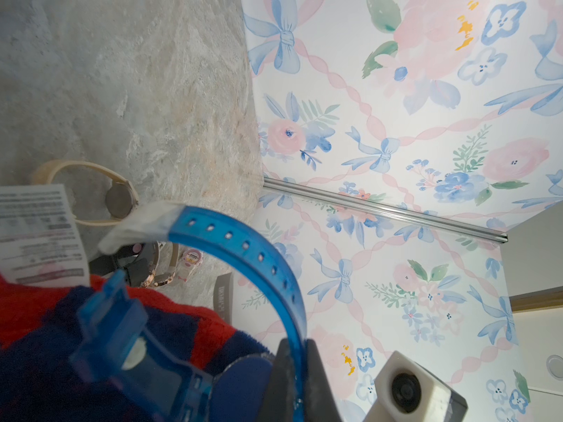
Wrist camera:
Prompt: Tell me the distance from the camera to the spot at pixel (411, 379).
Response: ~13.3 centimetres

Prompt: How far is the translucent blue watch at (242, 251) from me, looking through this camera?
Response: ~7.7 centimetres

Prompt: What depth would a depth sensor at the camera report for the spot at pixel (218, 102)?
Response: ~42.0 centimetres

